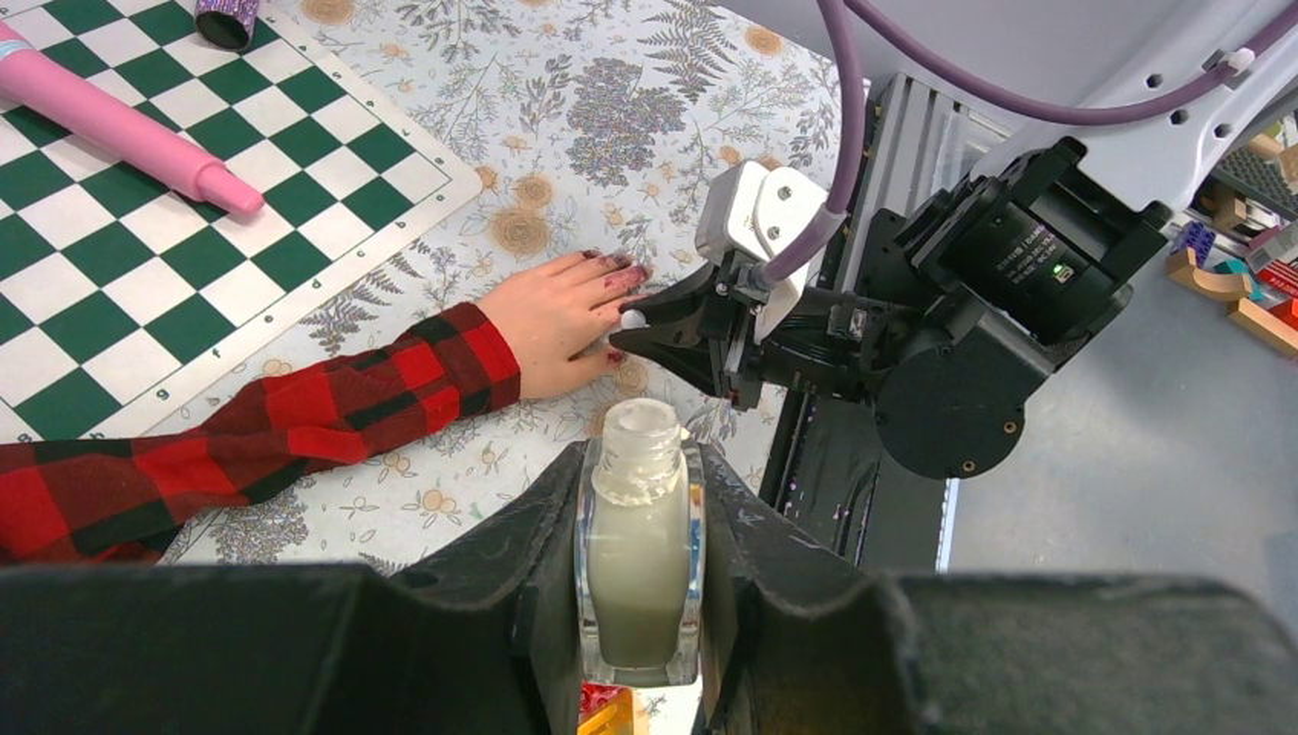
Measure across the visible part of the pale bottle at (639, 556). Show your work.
Actual span: about 5.1 cm
Edge pixels: (639, 398), (639, 686)
Span in the image = 686 - 398 = 288 px
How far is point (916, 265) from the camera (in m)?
0.322
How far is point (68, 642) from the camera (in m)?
0.032
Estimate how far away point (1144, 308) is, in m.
0.656
